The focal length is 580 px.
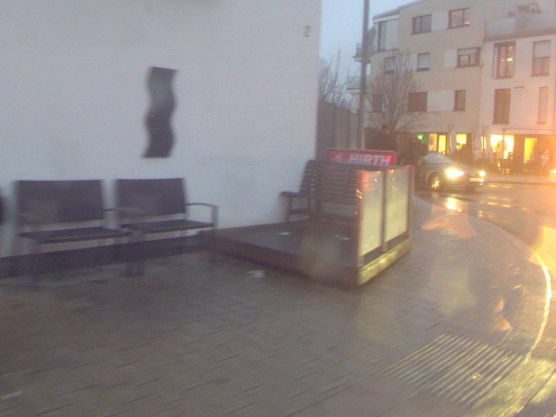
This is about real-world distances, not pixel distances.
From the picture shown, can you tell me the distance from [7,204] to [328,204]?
5.07 meters

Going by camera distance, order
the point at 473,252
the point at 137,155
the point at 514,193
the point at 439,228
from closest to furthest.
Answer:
the point at 137,155, the point at 473,252, the point at 439,228, the point at 514,193

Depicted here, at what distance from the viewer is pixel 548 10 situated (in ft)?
139

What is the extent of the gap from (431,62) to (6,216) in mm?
47893

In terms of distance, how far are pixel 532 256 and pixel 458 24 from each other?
42.5 m

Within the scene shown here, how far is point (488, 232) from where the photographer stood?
31.8ft

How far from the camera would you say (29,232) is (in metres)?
5.20

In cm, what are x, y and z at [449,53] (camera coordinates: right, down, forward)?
(1310, -1175, 4742)

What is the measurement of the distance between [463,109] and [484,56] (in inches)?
159

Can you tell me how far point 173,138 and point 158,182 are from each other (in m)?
0.60

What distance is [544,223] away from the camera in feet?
40.5

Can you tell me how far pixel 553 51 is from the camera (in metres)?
42.5

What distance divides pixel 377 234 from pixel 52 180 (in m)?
3.46

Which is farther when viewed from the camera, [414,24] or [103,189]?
[414,24]

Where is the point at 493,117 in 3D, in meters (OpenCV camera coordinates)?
(15.46, -6.56, 45.72)

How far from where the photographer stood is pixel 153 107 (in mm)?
6326

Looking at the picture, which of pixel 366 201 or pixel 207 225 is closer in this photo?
pixel 366 201

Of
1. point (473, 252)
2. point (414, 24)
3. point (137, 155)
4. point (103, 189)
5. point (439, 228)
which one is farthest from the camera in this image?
point (414, 24)

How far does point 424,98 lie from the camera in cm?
4382

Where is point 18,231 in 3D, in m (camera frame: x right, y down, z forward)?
(-2.45, 0.23, 5.17)

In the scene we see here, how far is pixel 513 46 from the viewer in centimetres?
4466

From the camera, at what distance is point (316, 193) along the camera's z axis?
9.19m

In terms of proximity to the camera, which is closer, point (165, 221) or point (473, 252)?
point (165, 221)
